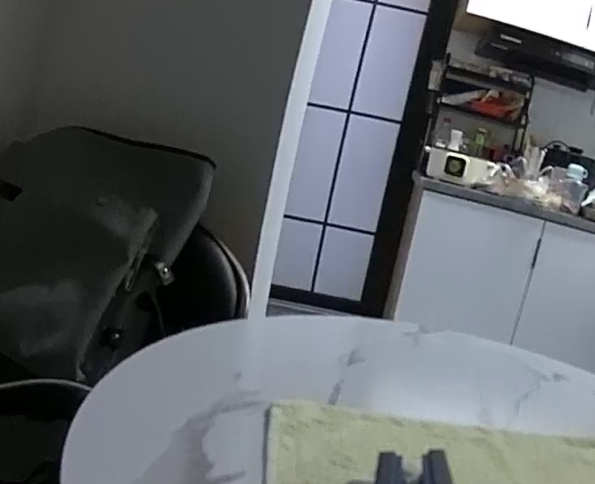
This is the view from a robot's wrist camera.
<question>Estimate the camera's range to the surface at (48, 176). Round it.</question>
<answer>33 inches</answer>
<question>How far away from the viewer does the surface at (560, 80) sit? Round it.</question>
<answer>95 inches</answer>
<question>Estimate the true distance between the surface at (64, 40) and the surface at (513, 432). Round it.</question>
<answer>39 inches</answer>
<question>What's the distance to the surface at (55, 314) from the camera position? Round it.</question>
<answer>29 inches</answer>
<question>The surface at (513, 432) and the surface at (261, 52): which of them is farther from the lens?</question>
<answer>the surface at (261, 52)</answer>
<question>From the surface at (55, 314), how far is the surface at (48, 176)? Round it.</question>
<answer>9 inches</answer>
